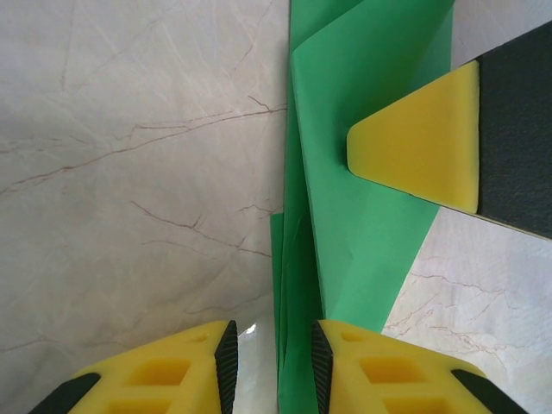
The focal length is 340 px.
1. What's the depth of the spot at pixel [501, 148] in this frame? [centimeters] Roughly is fine. Just the number.
8
2. What's the depth of the spot at pixel [280, 63] in this frame? [centimeters] Roughly is fine. Just the number.
10
3. What's the depth of the spot at pixel [461, 252] in this frame? [centimeters] Roughly is fine. Just the number.
17
